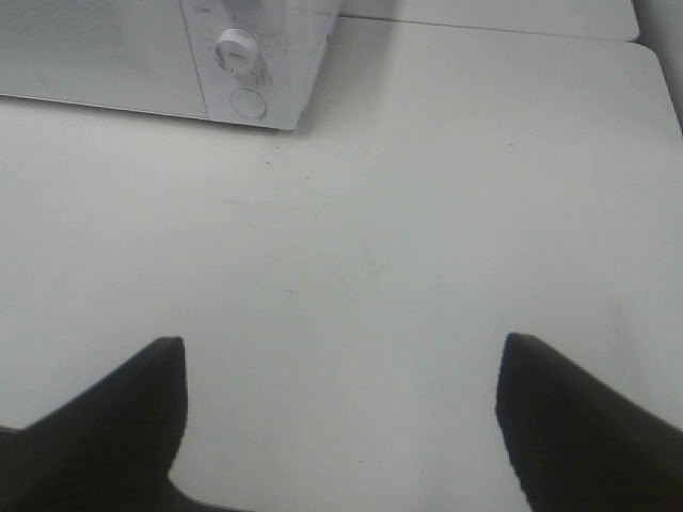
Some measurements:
Input: From the camera's perspective, if the gripper moves sideways to knock the round white push button at (248, 101) aside, is the gripper side farthest from the round white push button at (248, 101) its right or left?
Output: right
Input: Nudging the round white push button at (248, 101) sideways with fingers on its left side in the camera's view: toward the gripper or away from the gripper?
Output: toward the gripper
